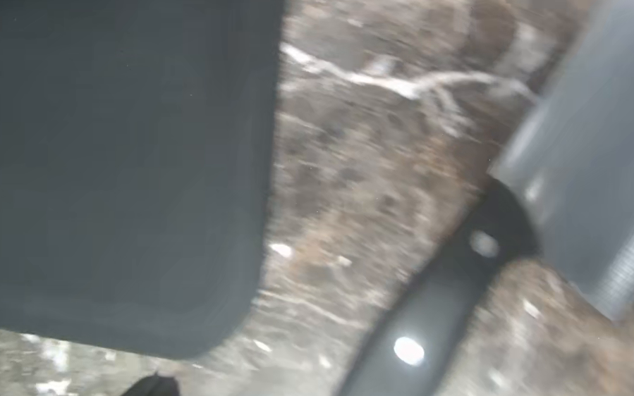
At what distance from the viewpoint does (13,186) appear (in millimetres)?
275

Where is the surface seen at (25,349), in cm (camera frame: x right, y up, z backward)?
(-14.1, -6.7, -28.0)

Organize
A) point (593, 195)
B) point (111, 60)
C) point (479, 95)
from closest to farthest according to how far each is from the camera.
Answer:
point (593, 195) < point (479, 95) < point (111, 60)

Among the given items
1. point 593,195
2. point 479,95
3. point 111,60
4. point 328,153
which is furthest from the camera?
point 111,60

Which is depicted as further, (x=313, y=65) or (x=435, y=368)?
(x=313, y=65)

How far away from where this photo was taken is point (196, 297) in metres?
0.24

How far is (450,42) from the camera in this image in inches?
7.48

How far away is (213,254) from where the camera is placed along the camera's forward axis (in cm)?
23.3

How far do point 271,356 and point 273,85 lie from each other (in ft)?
0.37

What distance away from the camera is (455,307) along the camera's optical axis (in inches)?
6.93

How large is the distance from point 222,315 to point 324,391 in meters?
0.06

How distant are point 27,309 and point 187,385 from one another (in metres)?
0.09

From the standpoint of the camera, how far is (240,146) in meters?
0.23

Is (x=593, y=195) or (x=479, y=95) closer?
(x=593, y=195)

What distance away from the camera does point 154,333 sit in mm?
245

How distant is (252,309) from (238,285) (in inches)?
0.48

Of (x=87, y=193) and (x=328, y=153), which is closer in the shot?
(x=328, y=153)

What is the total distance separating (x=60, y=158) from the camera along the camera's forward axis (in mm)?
263

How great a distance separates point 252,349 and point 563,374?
133 millimetres

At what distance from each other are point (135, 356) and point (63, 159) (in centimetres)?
9.7

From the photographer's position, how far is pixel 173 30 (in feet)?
0.78

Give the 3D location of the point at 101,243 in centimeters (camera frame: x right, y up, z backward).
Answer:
(-9.9, -1.8, -25.3)

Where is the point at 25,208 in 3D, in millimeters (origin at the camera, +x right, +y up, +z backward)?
(-142, -2, -271)
